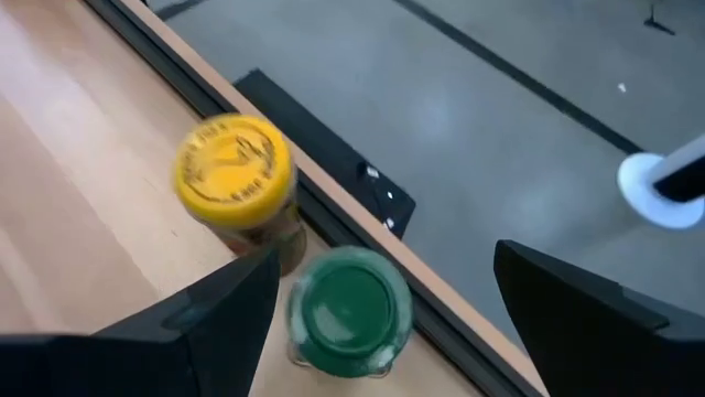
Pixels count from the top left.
Q1. Vertically, in the gripper's view, how far is the green-capped jar from the jaws' center line in cm? A rough figure will do.
A1. Down: 3 centimeters.

Q2. What move do the gripper fingers need, in their own frame, to reach the yellow cap in cm? A rough figure will do.
A2. Left: 6 centimeters, then up: 1 centimeter, then forward: 4 centimeters.

Q3. What lateral offset separates the green-capped jar from the gripper's fingertips in cm? A rough figure will do.
A3. Left: 1 centimeter.

Q4. how far is the green-capped jar in front of gripper along the direction its pointing
(in cm) A rough figure will do.
A4. About 1 centimeter.

